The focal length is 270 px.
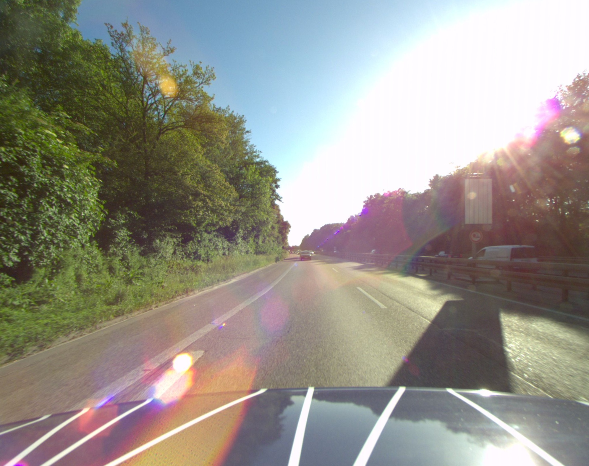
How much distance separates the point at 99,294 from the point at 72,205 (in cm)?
301

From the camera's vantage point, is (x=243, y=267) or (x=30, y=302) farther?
(x=243, y=267)

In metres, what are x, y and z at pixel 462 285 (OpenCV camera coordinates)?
(7.39, 2.29, 11.18)

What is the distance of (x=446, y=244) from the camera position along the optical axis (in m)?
41.7

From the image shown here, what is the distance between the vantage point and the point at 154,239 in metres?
15.5

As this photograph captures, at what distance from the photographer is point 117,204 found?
1499 centimetres

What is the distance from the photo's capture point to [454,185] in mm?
39523

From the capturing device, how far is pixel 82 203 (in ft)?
31.9

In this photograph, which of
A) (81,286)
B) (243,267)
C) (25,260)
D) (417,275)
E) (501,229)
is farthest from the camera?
(501,229)

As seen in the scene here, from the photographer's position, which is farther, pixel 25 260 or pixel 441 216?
pixel 441 216

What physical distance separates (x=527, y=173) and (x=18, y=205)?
29.5m

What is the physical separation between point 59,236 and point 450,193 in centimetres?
4327

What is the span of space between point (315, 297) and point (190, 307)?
419cm

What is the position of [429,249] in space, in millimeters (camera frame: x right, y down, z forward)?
(23068, 2836, 44000)

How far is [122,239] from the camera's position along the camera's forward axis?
40.4ft

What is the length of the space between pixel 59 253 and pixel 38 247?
0.86 meters

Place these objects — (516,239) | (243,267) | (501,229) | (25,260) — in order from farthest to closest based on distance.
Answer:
(501,229), (516,239), (243,267), (25,260)

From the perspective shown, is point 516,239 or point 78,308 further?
point 516,239

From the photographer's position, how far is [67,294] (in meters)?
8.42

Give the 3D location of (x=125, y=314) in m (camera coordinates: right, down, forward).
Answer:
(-4.33, 2.14, 7.16)

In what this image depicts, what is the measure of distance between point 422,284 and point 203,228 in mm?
17221

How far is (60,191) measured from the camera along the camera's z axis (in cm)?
907

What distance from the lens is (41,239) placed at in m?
8.36
